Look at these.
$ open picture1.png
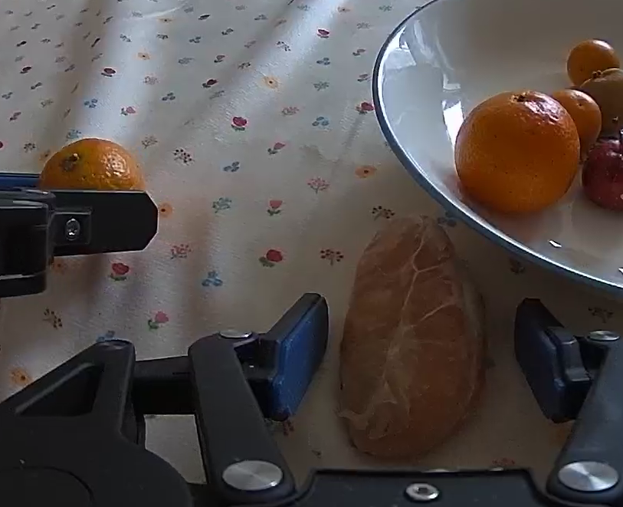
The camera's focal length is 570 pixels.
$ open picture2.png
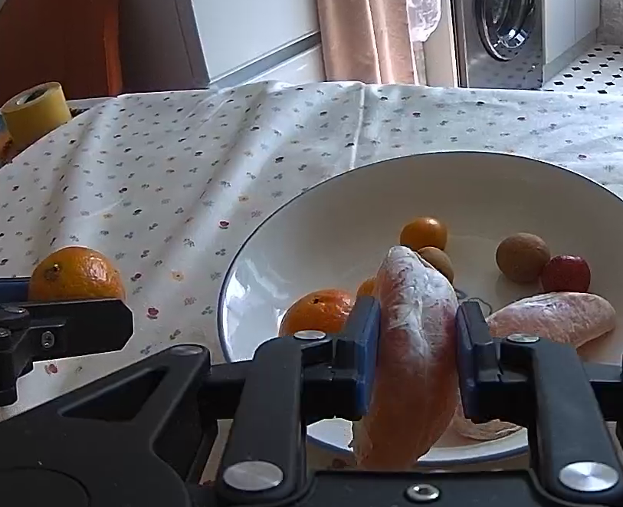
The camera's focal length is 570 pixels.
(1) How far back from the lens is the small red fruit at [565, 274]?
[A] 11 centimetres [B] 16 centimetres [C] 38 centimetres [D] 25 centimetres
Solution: [D]
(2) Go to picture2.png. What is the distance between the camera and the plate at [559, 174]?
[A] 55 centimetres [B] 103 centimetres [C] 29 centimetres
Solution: [C]
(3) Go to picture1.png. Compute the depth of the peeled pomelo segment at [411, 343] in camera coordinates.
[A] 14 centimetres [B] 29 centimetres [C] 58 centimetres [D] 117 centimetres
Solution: [A]
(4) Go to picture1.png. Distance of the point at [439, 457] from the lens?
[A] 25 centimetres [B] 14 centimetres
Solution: [B]
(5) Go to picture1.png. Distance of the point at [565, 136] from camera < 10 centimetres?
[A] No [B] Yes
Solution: [A]
